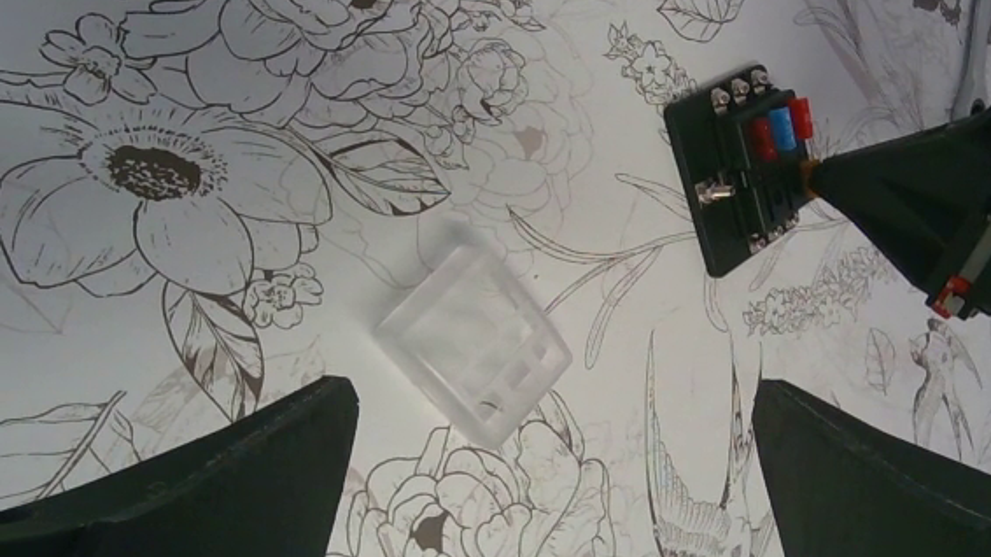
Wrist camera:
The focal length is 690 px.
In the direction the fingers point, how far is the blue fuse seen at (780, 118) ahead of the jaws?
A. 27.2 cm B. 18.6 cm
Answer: B
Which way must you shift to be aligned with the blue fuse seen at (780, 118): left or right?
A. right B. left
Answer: A
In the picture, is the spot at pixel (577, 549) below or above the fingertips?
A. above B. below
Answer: B
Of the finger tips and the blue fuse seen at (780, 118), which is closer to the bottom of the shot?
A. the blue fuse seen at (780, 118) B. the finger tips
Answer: B
